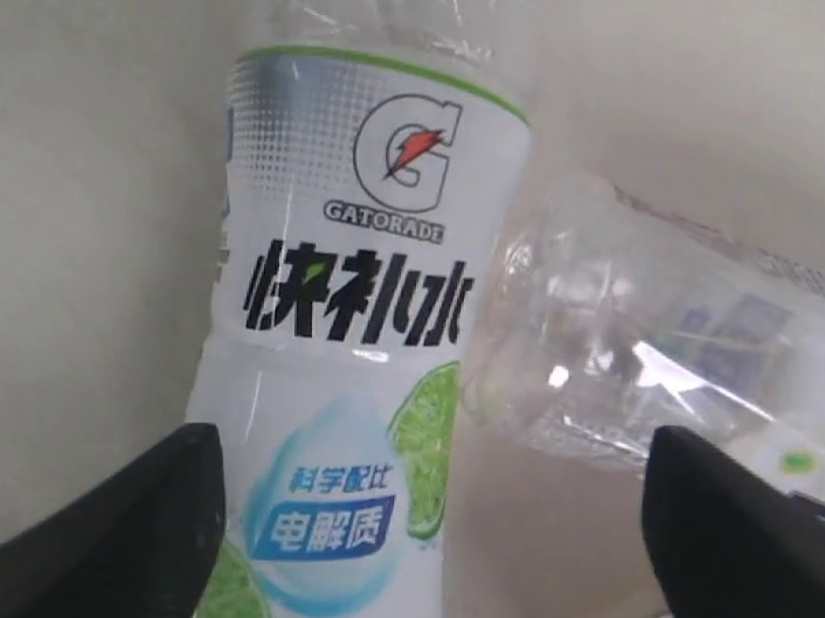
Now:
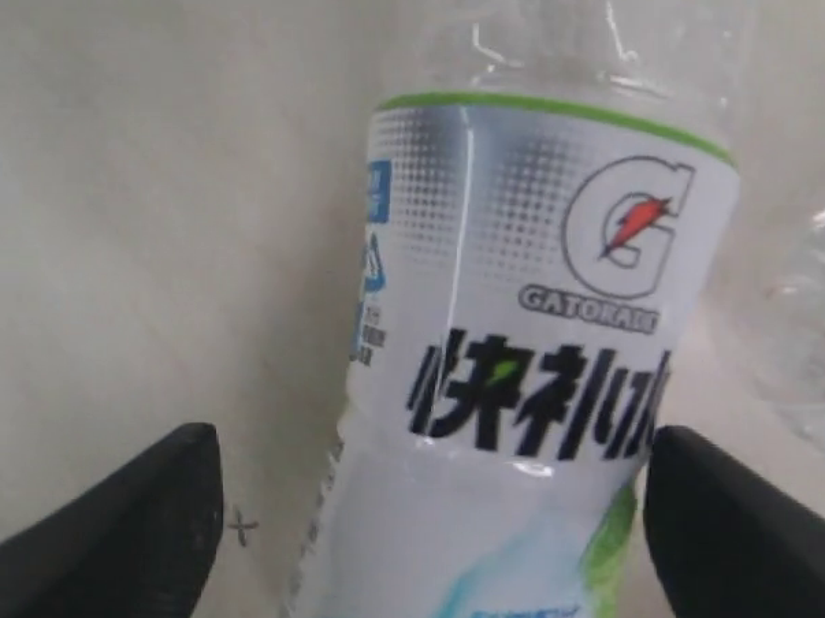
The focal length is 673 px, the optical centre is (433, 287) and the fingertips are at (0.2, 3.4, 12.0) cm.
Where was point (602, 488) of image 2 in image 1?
[405, 370]
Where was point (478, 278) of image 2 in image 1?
[291, 196]
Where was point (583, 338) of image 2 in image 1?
[377, 244]
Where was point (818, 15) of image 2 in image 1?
out of view
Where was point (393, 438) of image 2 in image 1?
[233, 335]
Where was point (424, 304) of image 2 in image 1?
[255, 222]
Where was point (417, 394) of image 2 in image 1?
[251, 296]
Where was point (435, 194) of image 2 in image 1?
[260, 130]
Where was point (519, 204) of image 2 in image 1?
[318, 133]
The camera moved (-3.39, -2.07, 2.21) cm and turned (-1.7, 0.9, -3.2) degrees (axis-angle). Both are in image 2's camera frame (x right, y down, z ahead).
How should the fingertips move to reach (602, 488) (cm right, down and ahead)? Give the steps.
In image 1: (405, 370)
Lens distortion: small
Without the rotation = (405, 370) rotated by (1.7, -0.9, 3.2) degrees = (390, 348)
Shift in x = 390 - 602 = -212 px
Pixels from centre = 390 - 433 = -43 px
Depth = (focal length * move right - pixels from centre * move ahead) / shift = (673 * (-3.39) - (-43) * 2.21) / (-212) = (-2281.47 - (-95.03)) / (-212) = -2186.44 / (-212) = 10.3 cm
Right of the camera = (x - centre x) * depth / focal length = (602 - 433) * 10.3 / 673 = 2.6 cm
Down from the camera = (y - centre y) * depth / focal length = (488 - 287) * 10.3 / 673 = 3.1 cm
From the fingertips = (right, down, depth) - fingertips = (2.6, 3.1, 10.3) - (0.2, 3.4, 12.0) = (2.4, -0.3, -1.7) cm
Would closing now pinch that exact spot? maybe
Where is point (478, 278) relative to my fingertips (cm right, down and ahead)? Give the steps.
In image 1: (291, 196)
Lens distortion: small
Without the rotation = (291, 196) rotated by (1.7, -0.9, 3.2) degrees = (285, 167)
Shift in x = 285 - 478 = -193 px
Pixels from centre = 285 - 433 = -148 px
Depth = (focal length * move right - pixels from centre * move ahead) / shift = (673 * (-3.39) - (-148) * 2.21) / (-193) = (-2281.47 - (-327.08)) / (-193) = -1954.39 / (-193) = 10.1 cm
Right of the camera = (x - centre x) * depth / focal length = (478 - 433) * 10.1 / 673 = 0.7 cm
Down from the camera = (y - centre y) * depth / focal length = (278 - 287) * 10.1 / 673 = -0.1 cm
From the fingertips = (right, down, depth) - fingertips = (0.7, -0.1, 10.1) - (0.2, 3.4, 12.0) = (0.5, -3.5, -1.9) cm
Would closing now pinch that exact spot? no
